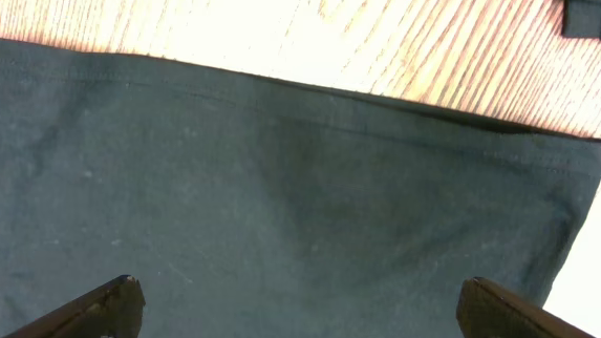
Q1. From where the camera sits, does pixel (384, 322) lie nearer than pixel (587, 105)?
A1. nope

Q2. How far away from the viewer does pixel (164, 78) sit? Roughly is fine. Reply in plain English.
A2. Pixel (164, 78) appears at a camera distance of 0.21m.

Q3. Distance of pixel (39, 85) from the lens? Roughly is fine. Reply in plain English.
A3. Pixel (39, 85) appears at a camera distance of 0.22m.

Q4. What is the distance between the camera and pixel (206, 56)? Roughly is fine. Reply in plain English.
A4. The picture puts pixel (206, 56) at a depth of 0.20m.

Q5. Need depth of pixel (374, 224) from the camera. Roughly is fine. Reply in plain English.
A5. From the look of it, pixel (374, 224) is 0.20m from the camera.

